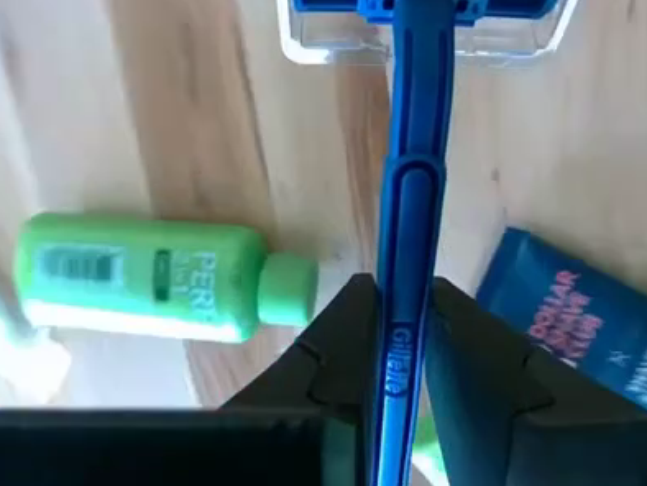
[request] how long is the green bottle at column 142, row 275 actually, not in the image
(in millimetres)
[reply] roughly 100 mm
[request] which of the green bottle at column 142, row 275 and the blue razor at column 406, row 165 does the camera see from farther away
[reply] the green bottle
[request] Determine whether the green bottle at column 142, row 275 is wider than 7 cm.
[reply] no
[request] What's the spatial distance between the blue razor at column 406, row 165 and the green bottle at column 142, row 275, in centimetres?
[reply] roughly 11.4 cm
